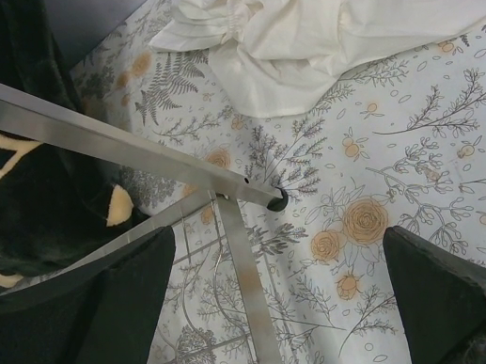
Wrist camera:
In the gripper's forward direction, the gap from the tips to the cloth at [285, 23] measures 26.4 cm.
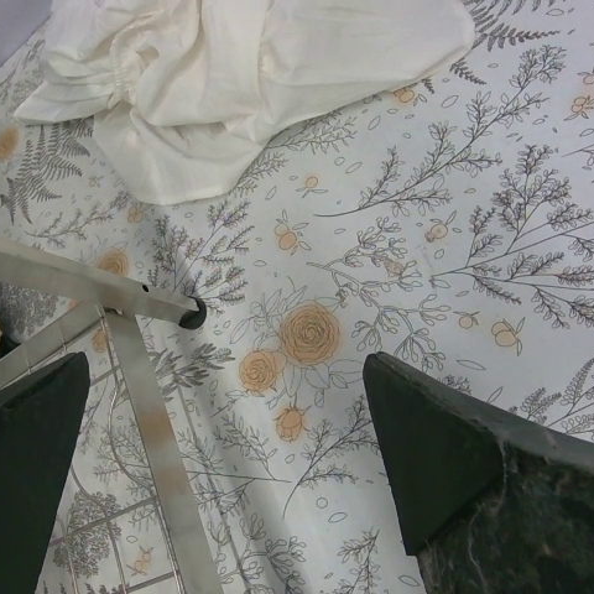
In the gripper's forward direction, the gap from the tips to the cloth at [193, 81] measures 26.0 cm.
